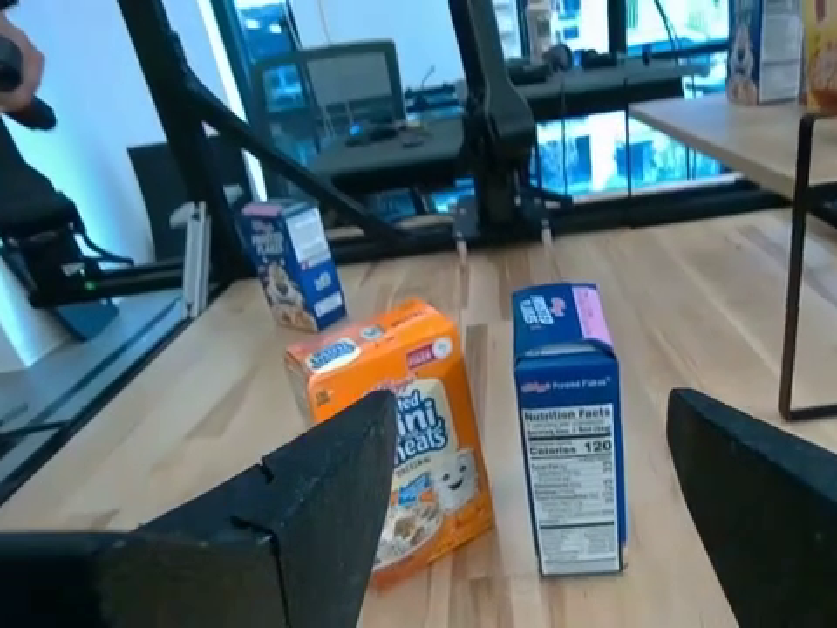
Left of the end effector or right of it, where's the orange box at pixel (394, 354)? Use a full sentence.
To grasp the orange box at pixel (394, 354), the jaws have to slide left.
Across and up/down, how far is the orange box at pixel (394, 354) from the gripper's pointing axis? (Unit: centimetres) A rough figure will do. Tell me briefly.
Move 5 cm to the left and 5 cm down.
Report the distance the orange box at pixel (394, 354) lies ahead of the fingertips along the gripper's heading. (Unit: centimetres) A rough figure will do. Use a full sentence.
Measured along the approach axis, the fingertips are short of the orange box at pixel (394, 354) by 13 cm.
